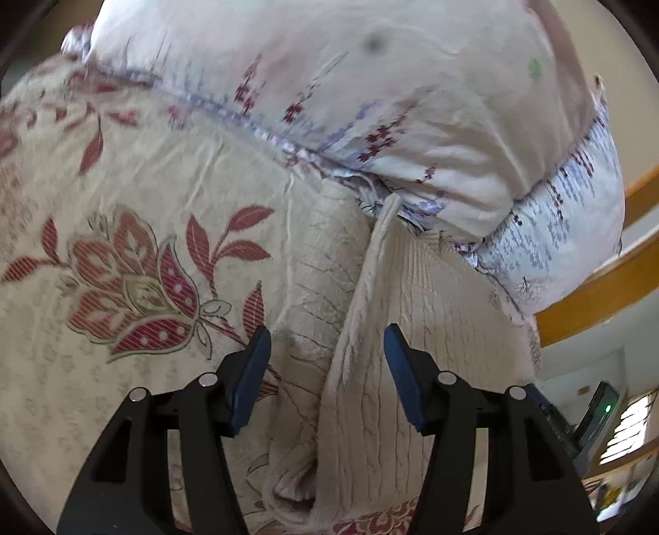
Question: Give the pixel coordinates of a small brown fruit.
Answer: I'd need a view that shows the small brown fruit, and this one doesn't.

Question: Measure the straight-line distance from the point at x=250, y=196 to the point at x=310, y=79. In mm, please.
Answer: 86 mm

Question: For this photo, is the point at x=150, y=261 or the point at x=219, y=472 closer to the camera?
Answer: the point at x=219, y=472

